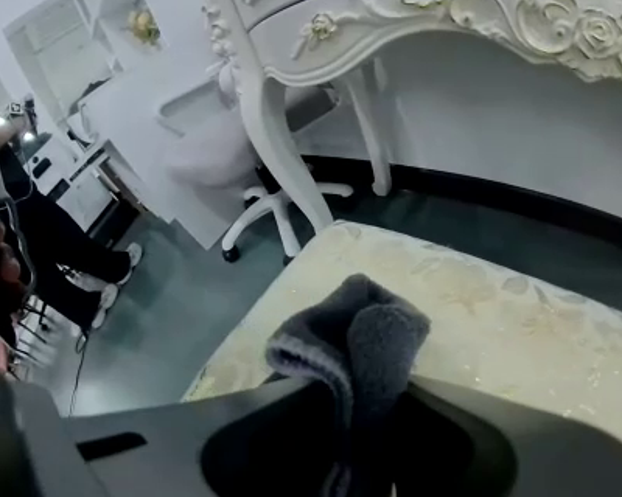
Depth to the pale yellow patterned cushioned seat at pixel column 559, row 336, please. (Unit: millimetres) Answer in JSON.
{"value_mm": 78}
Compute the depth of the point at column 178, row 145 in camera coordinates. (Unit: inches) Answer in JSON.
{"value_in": 29.2}
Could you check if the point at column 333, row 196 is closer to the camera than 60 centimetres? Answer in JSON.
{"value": false}
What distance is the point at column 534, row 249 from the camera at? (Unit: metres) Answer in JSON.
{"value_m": 0.495}
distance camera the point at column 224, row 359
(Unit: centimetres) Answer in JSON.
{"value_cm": 15.8}
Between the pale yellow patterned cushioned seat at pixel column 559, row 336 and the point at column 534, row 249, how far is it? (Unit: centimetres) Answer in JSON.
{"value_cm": 66.3}
